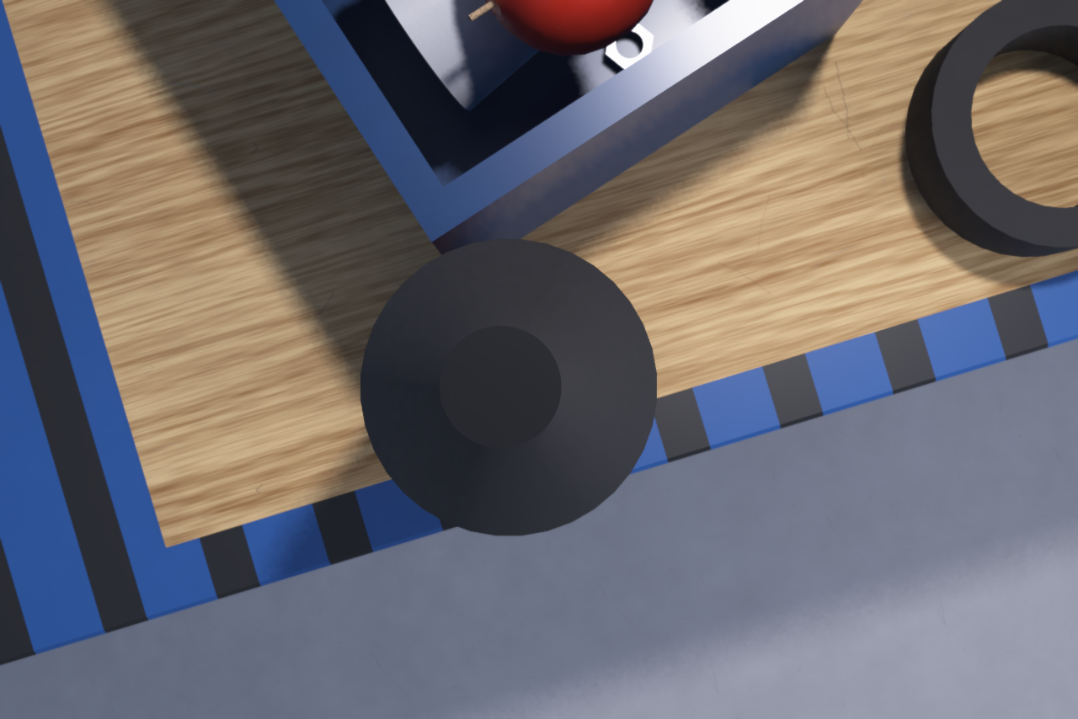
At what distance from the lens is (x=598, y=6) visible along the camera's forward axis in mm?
538

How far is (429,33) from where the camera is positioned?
0.596 meters

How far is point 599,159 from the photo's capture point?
0.595 m

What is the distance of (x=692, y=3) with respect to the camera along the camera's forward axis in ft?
2.274

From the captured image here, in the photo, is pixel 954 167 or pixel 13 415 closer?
pixel 954 167

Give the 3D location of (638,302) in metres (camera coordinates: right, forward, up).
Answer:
(0.044, 0.694, 0.025)

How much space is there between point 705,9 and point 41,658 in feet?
3.642

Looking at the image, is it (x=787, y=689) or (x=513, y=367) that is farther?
(x=787, y=689)

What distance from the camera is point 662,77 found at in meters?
0.525

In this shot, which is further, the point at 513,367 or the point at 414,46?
the point at 414,46

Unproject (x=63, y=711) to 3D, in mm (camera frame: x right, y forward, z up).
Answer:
(-468, 1535, -347)

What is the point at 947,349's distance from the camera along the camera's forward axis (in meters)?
0.693

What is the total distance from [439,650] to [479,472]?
1.143 metres

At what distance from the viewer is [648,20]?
0.693 m

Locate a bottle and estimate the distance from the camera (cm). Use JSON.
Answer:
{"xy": [509, 387], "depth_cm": 38.2}

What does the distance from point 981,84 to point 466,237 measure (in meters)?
0.266

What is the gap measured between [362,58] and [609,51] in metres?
0.110

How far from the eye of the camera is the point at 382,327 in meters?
0.455
